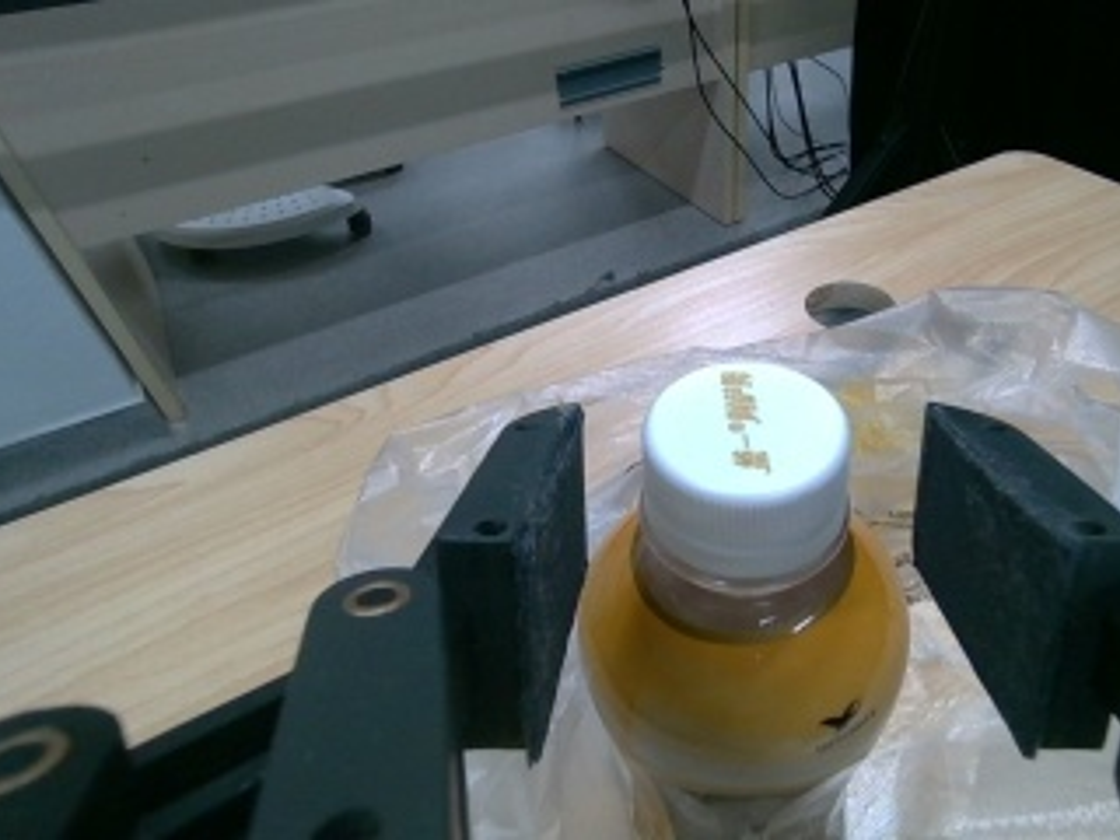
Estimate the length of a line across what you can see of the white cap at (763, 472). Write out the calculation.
Actual size ≈ 2.7 cm
Endpoints: (645, 472), (845, 472)
Apparent size = 845 - 645 = 200 px
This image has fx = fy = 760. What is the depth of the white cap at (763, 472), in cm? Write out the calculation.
Depth = focal length * actual size / apparent size = 760 * 2.7 / 200 = 10.3 cm
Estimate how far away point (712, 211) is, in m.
1.741
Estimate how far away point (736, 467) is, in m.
0.102
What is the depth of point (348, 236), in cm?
173.2
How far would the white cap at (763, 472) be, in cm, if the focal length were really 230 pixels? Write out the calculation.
Depth = focal length * actual size / apparent size = 230 * 2.7 / 200 = 3.1 cm
